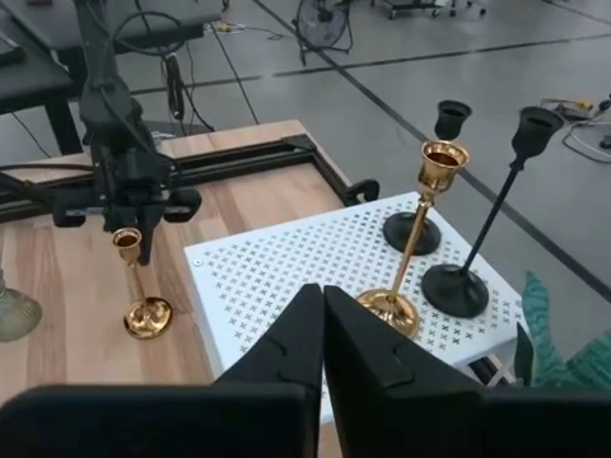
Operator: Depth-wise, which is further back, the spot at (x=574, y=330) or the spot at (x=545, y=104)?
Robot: the spot at (x=545, y=104)
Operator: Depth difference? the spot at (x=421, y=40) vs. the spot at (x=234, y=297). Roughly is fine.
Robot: ~3.7 meters
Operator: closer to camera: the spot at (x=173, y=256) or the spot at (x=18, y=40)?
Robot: the spot at (x=173, y=256)
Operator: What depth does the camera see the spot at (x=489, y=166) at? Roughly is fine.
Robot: ~2.6 meters
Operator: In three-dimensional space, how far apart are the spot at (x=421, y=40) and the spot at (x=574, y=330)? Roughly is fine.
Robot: ~3.3 meters
